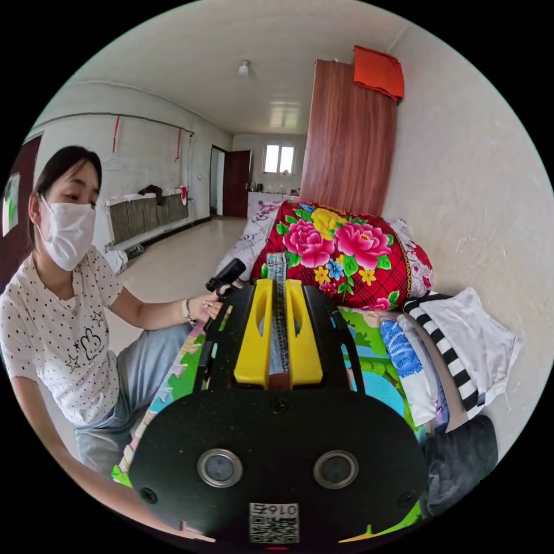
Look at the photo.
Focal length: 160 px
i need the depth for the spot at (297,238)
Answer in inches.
About 32.5 in

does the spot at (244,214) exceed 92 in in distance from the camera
Yep

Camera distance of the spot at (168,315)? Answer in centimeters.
About 54.6 cm

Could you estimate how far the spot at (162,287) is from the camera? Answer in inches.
About 78.8 in

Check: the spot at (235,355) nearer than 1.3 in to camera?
Nope

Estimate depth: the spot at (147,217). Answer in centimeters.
About 273.7 cm

